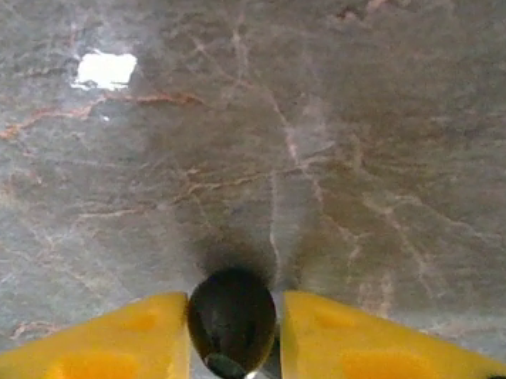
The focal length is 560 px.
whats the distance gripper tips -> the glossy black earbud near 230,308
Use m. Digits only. 0.01
